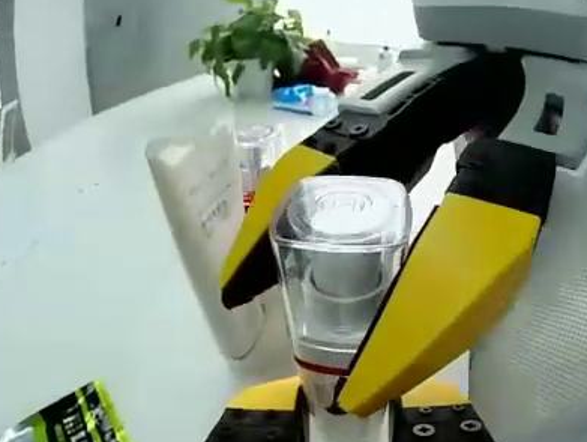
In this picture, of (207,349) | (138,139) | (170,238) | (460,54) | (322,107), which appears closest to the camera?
(460,54)

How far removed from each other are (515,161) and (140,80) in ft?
11.037

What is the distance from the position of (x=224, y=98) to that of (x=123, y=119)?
1.096ft

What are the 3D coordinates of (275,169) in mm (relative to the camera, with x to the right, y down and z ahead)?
(-6, -16, 97)

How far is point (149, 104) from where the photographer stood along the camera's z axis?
99.1 centimetres

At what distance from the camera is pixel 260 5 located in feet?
2.815

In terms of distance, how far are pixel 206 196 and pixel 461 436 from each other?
0.443ft

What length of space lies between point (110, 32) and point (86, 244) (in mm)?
3269

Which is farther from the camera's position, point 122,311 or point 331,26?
point 331,26

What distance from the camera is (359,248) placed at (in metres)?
0.061

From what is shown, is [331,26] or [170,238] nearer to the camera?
[170,238]

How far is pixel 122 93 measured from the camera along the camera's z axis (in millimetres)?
2790

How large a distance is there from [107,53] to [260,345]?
3.536 metres

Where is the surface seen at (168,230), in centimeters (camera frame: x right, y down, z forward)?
(-16.0, 1.1, 38.5)

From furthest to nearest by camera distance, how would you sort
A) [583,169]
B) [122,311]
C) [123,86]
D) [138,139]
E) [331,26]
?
1. [123,86]
2. [331,26]
3. [138,139]
4. [122,311]
5. [583,169]

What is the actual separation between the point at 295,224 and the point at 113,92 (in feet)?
11.900

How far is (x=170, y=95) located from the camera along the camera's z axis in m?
1.098

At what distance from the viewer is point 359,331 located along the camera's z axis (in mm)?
66

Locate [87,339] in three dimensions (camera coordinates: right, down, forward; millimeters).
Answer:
(-205, 109, 247)

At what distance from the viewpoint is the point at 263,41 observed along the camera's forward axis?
801 mm

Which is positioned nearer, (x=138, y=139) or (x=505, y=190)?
(x=505, y=190)

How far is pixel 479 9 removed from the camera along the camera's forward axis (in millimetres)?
85

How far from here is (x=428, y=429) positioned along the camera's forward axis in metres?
0.066
